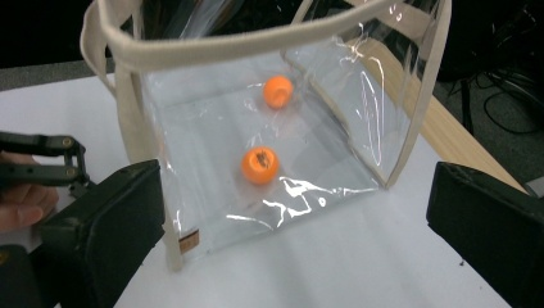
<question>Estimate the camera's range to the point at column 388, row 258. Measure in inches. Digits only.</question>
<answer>11.1</answer>
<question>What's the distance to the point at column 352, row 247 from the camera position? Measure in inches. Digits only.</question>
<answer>11.2</answer>
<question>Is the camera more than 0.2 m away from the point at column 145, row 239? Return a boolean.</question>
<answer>false</answer>
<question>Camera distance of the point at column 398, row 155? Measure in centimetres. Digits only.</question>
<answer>28.6</answer>
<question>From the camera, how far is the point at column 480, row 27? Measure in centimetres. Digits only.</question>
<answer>122.1</answer>
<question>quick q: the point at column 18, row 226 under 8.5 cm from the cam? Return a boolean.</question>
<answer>false</answer>
